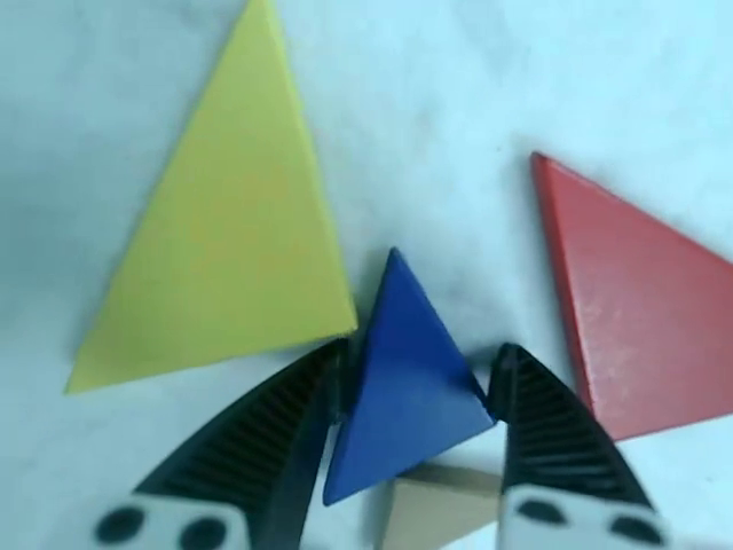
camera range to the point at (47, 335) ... 12 cm.
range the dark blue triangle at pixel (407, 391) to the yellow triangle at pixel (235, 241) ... 5 cm.
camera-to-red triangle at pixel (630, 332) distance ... 11 cm.
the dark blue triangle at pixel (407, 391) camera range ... 11 cm.
